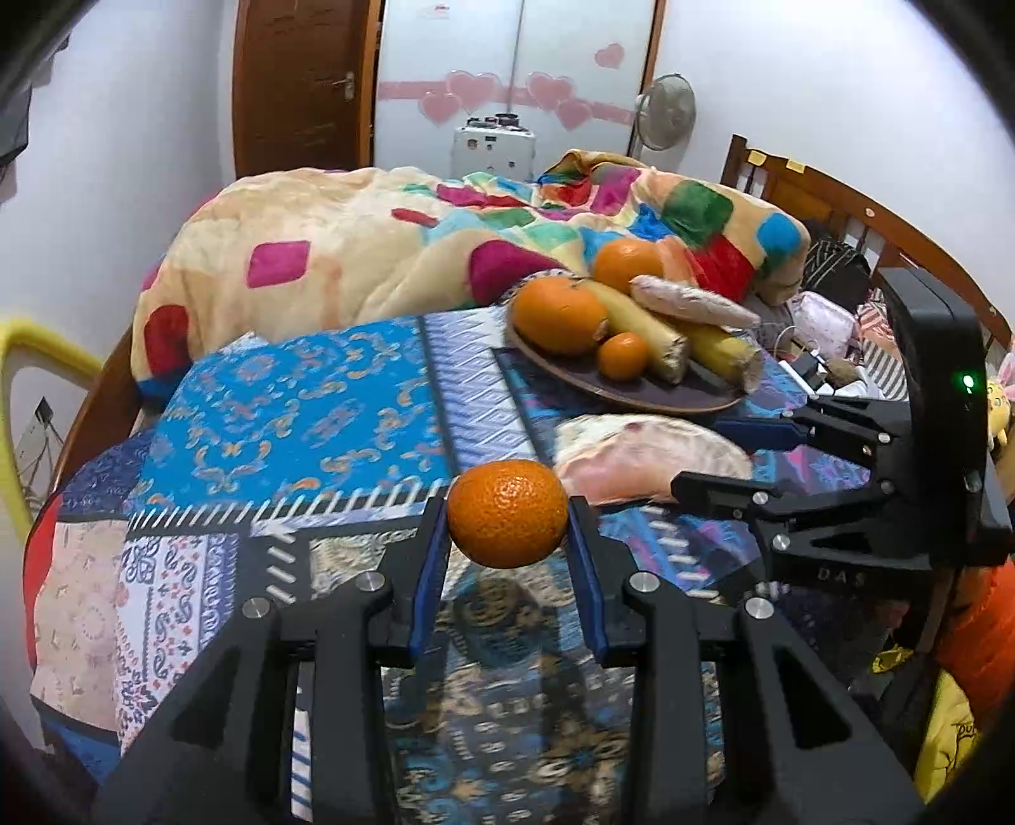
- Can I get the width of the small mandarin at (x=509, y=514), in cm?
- 3.5cm.
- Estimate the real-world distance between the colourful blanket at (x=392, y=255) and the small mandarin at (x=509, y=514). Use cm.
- 46.8cm.
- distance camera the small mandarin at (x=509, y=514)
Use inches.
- 4.0in.
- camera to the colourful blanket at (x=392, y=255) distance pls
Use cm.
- 47.7cm.
